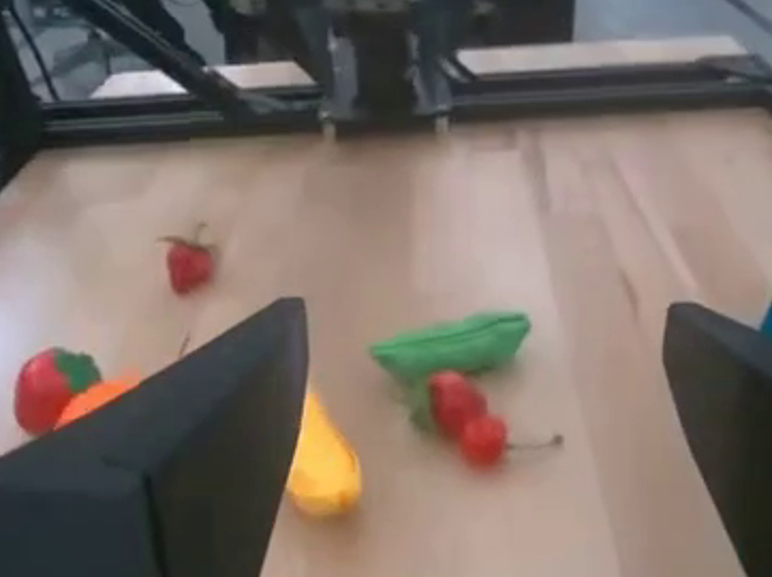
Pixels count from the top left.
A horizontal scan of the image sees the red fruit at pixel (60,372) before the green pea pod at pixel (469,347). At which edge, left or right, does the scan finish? right
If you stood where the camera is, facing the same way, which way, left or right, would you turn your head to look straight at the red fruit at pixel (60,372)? left
